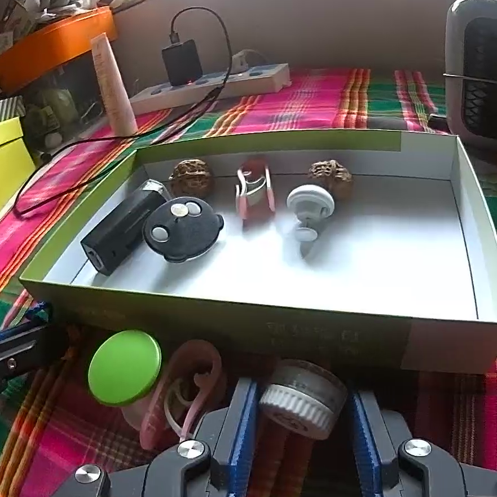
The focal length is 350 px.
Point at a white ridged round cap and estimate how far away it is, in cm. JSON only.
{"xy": [302, 408], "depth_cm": 10.2}
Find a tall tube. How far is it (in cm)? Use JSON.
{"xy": [116, 86], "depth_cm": 32.2}
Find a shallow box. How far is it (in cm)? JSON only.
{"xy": [246, 320], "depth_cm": 12.4}
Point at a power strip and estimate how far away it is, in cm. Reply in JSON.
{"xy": [212, 83], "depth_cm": 39.3}
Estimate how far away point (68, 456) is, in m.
0.121
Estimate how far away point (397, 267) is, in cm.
16.7
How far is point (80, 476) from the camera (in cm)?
6.1
